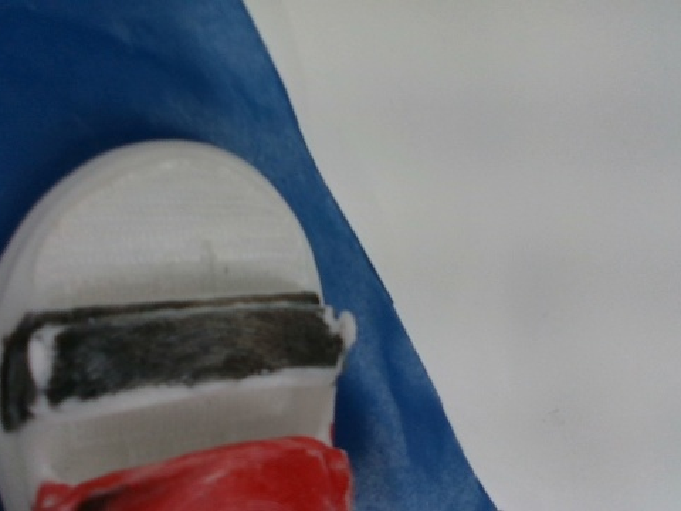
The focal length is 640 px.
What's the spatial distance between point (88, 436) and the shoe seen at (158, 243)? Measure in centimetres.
My estimate is 3.1 cm.
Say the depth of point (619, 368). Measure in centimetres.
Around 16.7 cm.
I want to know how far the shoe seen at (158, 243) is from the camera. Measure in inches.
The depth is 4.1 in.
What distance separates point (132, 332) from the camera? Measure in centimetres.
Maybe 9.7 cm.
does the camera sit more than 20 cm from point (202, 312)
No.
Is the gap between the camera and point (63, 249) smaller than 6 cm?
No.
